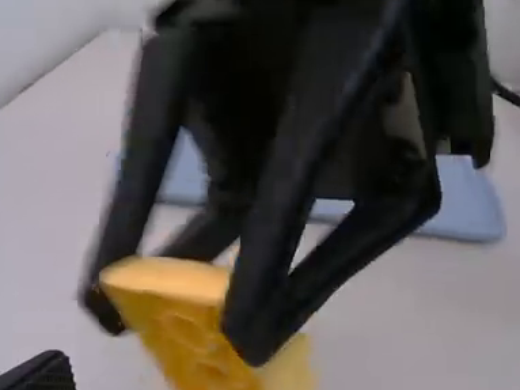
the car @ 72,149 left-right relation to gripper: No car visible
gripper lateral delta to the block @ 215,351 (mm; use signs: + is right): -23
